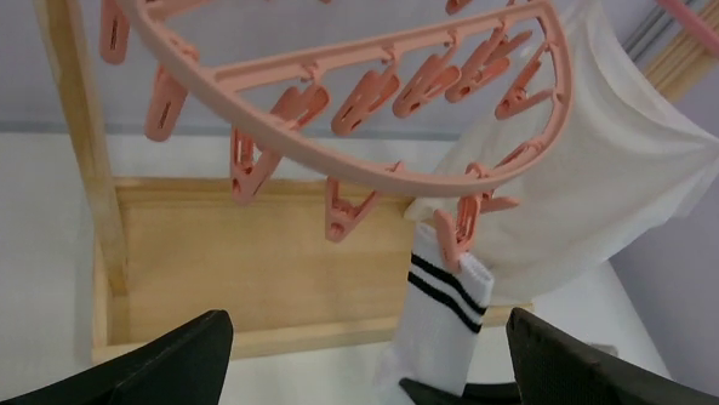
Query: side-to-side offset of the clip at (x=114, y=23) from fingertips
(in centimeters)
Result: Left 13 centimetres
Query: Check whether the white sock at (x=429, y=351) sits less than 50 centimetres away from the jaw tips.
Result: Yes
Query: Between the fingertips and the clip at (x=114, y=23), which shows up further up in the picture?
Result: The clip at (x=114, y=23)
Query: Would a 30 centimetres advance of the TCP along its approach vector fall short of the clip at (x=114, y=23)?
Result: No
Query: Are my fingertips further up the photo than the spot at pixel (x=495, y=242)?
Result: No
